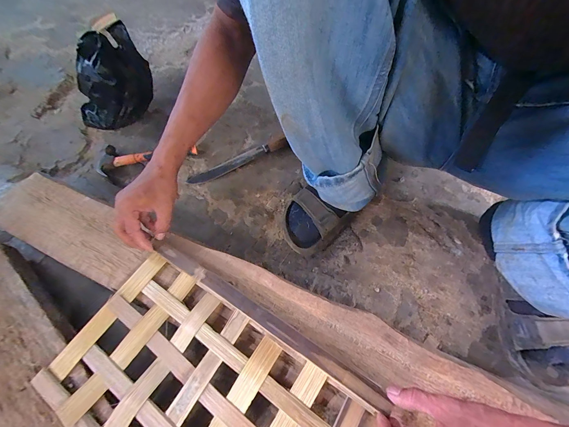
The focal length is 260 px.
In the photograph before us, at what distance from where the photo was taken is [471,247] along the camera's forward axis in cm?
45.4

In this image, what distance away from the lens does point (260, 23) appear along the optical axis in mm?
173

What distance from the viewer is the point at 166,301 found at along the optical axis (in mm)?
365

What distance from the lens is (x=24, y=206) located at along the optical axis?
1.533 feet

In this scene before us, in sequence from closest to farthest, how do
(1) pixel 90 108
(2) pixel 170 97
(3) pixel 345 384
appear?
(3) pixel 345 384 < (1) pixel 90 108 < (2) pixel 170 97

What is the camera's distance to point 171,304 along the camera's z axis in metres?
0.362

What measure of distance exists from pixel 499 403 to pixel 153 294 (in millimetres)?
453

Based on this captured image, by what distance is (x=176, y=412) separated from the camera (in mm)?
299

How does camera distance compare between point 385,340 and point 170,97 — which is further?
point 170,97

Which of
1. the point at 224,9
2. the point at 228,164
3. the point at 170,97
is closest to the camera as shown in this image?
the point at 224,9

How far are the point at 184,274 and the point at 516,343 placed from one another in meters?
0.465

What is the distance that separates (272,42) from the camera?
0.601 ft

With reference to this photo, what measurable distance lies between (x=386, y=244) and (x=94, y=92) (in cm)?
70.4

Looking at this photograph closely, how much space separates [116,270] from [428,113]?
0.484 meters

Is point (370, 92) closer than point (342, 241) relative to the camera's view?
Yes

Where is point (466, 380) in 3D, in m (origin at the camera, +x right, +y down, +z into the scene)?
(0.213, 0.196, 0.303)

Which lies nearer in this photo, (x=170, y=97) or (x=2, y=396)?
(x=2, y=396)

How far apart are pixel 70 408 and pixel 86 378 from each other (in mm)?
31

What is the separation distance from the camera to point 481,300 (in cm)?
40.8

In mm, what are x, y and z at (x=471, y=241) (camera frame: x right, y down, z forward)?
(332, 50, 459)

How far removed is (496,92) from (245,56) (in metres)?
0.337

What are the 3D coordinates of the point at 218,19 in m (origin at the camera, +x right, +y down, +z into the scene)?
(-0.092, -0.271, 0.360)

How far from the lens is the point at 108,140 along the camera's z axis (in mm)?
631
